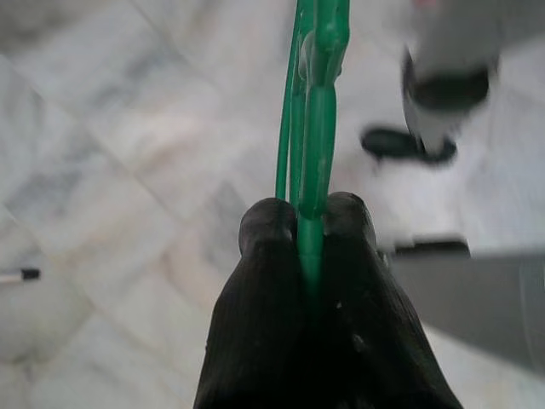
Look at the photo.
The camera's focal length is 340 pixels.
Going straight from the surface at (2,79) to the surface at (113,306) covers 63.3 centimeters.
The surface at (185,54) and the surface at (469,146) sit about 65.2 centimeters from each other.
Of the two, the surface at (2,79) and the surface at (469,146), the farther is the surface at (2,79).
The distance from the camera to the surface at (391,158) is 69.4 centimeters.
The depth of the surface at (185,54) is 77.0 centimeters.
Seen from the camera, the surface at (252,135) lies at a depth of 72.9 centimeters.
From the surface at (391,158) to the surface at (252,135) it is 29.3 centimeters.
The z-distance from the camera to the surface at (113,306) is 75.9 centimeters.
